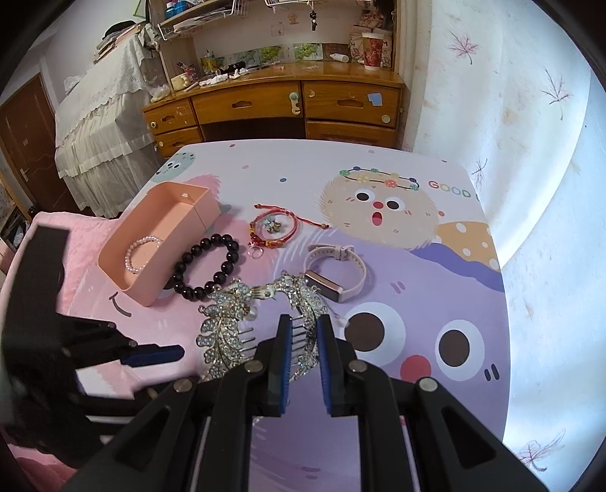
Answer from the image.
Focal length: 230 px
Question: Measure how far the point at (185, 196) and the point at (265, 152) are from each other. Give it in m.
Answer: 0.182 meters

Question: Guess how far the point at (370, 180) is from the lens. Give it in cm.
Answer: 34.2 centimeters

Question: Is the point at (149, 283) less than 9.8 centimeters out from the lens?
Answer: no

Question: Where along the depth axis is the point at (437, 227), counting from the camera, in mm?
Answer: 280 millimeters

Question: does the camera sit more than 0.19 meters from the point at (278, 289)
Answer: no

